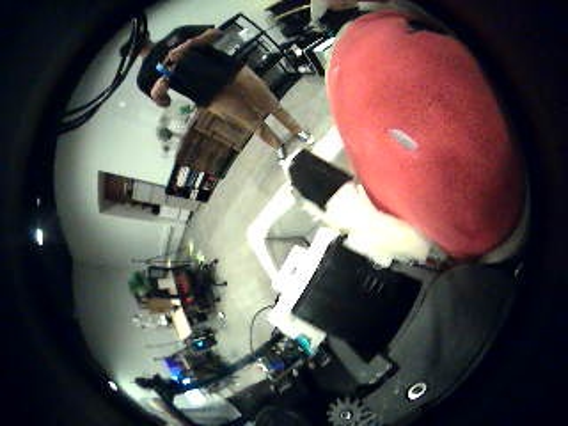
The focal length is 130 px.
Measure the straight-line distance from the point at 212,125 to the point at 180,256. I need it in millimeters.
about 3417 millimeters
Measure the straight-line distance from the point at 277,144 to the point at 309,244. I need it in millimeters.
about 1213 millimeters
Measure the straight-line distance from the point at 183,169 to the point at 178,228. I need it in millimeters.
about 1763 millimeters
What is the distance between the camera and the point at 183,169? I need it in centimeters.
about 163.3 centimeters
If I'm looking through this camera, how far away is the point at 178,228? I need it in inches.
about 103.7 inches
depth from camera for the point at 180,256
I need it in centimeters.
about 294.9 centimeters
